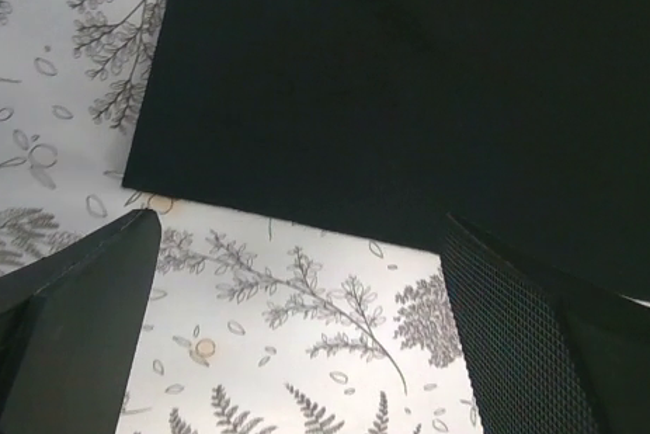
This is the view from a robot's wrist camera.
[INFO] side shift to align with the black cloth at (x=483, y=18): right by 6.7cm
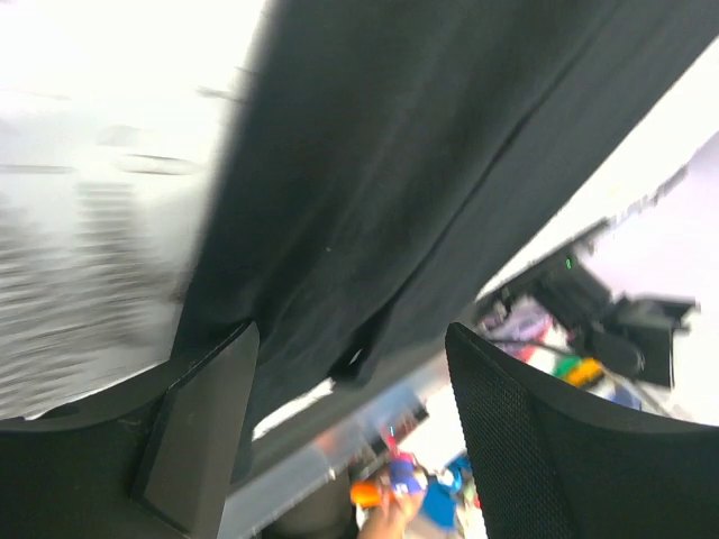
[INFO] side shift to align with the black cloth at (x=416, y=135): right by 2.0cm
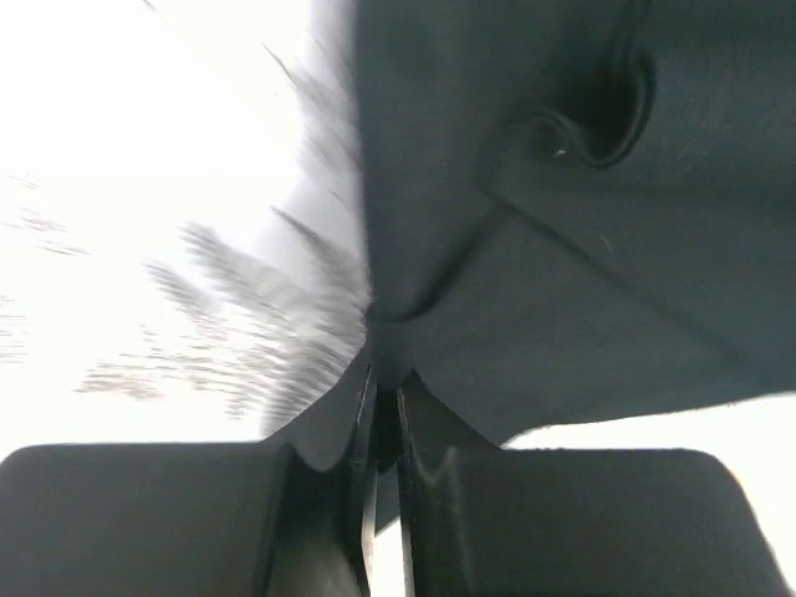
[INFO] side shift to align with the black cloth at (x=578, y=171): right by 5.8cm
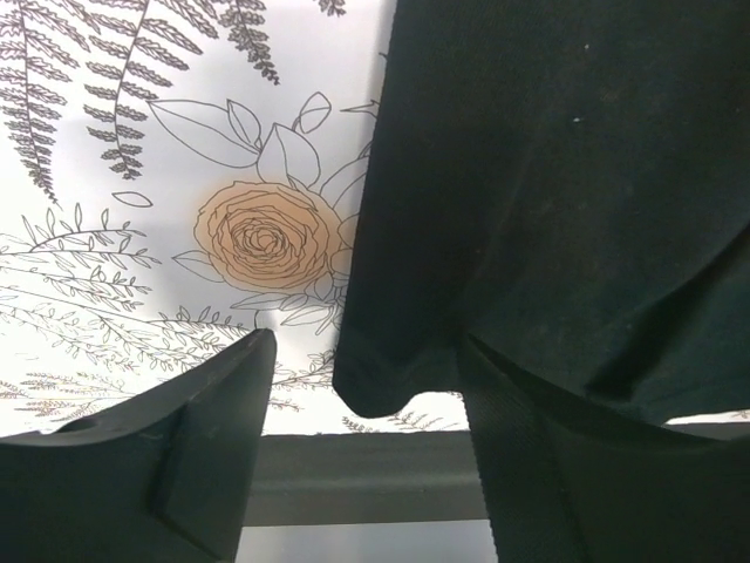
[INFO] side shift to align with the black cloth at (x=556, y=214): right by 5.1cm
